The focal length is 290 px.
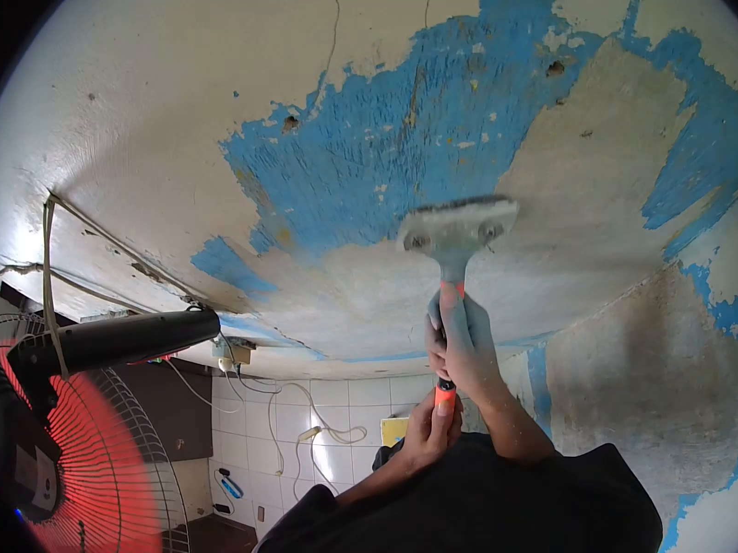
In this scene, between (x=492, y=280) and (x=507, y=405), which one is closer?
(x=507, y=405)

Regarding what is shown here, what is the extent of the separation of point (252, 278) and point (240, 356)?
1.374 feet

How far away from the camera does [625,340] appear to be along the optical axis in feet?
1.445

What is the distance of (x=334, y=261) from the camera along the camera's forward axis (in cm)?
30.6

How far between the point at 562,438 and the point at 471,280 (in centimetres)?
85.2

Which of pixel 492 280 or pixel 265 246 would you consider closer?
pixel 265 246

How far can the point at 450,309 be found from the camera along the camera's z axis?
0.767ft

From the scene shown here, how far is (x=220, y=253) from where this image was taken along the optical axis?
0.907 ft

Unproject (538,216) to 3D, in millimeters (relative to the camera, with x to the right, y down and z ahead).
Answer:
(159, -59, 230)

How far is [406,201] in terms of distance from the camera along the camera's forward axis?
21.8 cm

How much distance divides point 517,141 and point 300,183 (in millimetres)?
153

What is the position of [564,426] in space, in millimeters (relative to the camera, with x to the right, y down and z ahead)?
(678, 530, 716)

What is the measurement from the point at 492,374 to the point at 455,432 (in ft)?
0.488

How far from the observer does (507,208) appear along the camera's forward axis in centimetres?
20.5

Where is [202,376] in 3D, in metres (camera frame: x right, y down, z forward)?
(-1.480, 0.850, 2.061)

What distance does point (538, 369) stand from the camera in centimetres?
99.5

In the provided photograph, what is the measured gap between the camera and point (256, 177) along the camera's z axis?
0.183 metres

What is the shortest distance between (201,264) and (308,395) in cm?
193.5

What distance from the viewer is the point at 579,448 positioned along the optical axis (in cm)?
58.5

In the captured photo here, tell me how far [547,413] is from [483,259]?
0.983 meters
